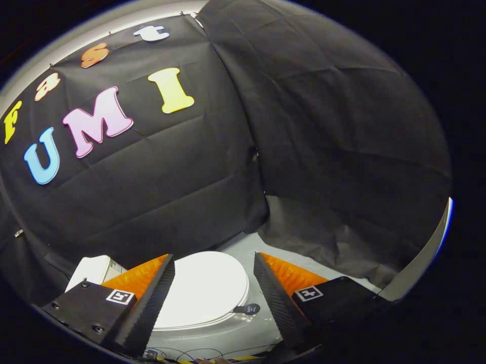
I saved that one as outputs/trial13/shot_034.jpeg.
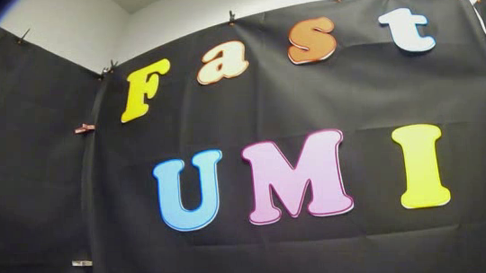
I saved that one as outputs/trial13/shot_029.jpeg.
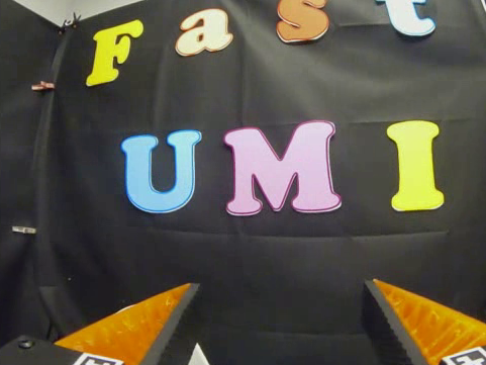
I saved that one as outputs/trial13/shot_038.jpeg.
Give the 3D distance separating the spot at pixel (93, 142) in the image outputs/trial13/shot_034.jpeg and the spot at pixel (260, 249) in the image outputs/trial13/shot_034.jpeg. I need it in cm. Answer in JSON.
{"result_cm": 122.2}
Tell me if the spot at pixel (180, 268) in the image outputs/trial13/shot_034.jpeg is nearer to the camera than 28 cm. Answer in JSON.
{"result": false}
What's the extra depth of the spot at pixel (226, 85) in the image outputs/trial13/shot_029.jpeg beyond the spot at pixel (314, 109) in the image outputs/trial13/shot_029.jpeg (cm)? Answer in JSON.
{"result_cm": 20.4}
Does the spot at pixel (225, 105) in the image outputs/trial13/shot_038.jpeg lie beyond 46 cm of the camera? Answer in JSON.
{"result": true}
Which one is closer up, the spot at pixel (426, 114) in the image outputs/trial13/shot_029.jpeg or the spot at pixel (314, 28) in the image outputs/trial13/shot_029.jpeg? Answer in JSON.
{"result": "spot at pixel (426, 114) in the image outputs/trial13/shot_029.jpeg"}
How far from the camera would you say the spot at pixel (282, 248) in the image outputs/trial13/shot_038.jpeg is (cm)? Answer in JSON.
{"result_cm": 96.2}
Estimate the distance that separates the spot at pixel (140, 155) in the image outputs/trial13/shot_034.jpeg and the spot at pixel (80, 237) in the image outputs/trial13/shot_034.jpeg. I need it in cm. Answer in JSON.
{"result_cm": 70.3}
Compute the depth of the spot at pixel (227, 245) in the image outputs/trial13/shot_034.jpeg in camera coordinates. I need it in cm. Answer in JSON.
{"result_cm": 112.2}
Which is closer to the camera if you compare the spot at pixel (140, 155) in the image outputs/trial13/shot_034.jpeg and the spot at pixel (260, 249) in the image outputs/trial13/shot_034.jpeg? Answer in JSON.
{"result": "spot at pixel (140, 155) in the image outputs/trial13/shot_034.jpeg"}
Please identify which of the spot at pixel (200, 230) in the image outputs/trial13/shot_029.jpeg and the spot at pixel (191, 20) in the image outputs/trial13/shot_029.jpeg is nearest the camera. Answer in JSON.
{"result": "spot at pixel (200, 230) in the image outputs/trial13/shot_029.jpeg"}
